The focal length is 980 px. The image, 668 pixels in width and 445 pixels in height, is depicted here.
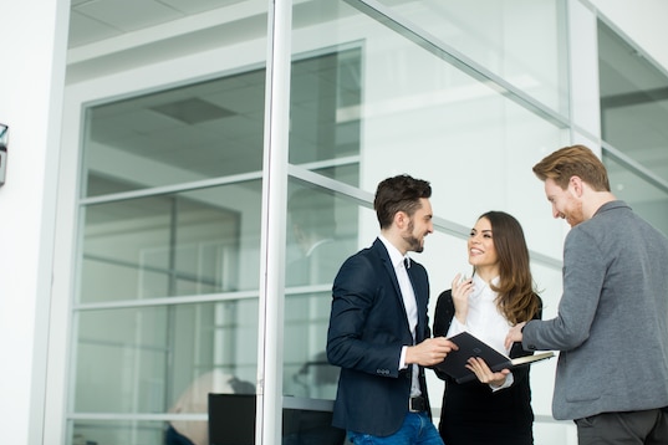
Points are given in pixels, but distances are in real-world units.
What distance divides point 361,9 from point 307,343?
149 centimetres

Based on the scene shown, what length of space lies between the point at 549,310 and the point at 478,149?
3.49ft

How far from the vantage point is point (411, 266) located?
3.69m

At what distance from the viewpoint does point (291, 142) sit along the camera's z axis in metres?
3.79

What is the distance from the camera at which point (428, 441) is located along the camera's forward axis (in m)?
3.52

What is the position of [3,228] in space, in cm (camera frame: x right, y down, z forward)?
(-96, 2, 287)

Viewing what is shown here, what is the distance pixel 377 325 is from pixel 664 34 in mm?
4742

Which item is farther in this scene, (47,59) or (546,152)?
(546,152)

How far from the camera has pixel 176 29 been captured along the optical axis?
694 centimetres

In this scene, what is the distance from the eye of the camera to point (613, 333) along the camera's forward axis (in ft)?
10.2

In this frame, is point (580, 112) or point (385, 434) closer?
point (385, 434)

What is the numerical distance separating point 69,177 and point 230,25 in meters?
2.06

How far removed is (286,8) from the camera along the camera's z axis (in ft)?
12.5

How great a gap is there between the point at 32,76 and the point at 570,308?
1.81m

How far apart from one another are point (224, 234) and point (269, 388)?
5.58 meters

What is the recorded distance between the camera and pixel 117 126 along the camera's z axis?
27.4 feet

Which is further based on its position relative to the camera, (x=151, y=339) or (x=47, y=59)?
(x=151, y=339)

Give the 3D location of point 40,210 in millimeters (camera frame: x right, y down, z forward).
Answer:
(-869, -35, 2922)

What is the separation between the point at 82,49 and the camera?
7374mm

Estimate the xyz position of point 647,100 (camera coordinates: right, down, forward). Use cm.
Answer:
(226, -88, 706)

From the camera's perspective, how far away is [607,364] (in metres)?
3.08

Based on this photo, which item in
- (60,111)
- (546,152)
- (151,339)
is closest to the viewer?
(60,111)

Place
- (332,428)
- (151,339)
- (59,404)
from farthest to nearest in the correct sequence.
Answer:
(151,339) → (59,404) → (332,428)
